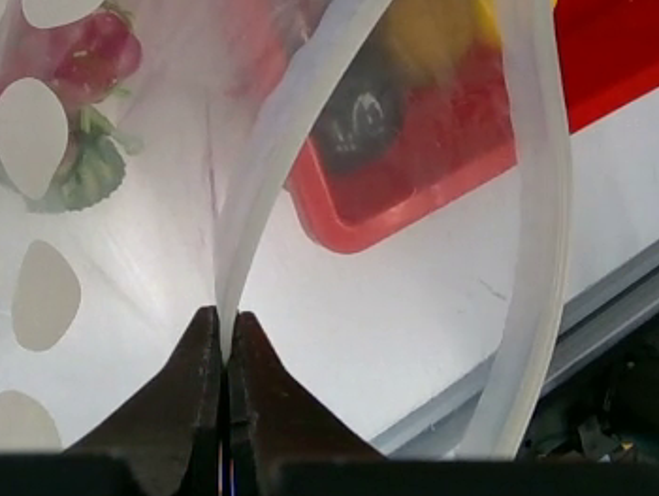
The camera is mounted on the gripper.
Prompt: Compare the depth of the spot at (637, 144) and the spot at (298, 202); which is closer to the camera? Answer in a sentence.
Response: The spot at (298, 202) is nearer.

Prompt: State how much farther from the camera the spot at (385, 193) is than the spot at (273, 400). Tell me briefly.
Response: Estimated 23.5 cm.

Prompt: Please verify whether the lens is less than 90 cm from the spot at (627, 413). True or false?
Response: true

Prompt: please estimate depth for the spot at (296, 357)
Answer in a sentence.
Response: The spot at (296, 357) sits about 41.2 cm away.

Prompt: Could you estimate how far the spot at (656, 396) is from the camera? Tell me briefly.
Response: Somewhere near 50.0 cm.

